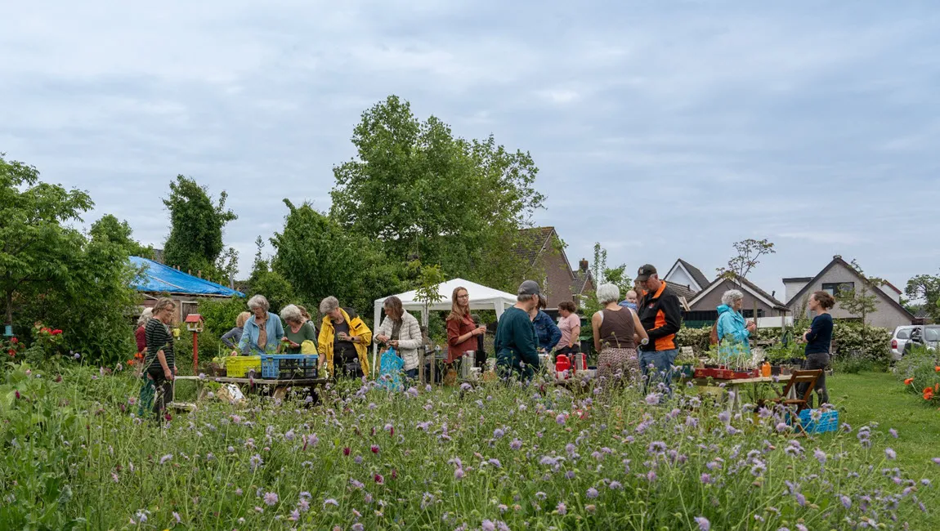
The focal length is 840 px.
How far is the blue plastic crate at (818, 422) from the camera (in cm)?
826.2
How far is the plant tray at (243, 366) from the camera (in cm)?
855.5
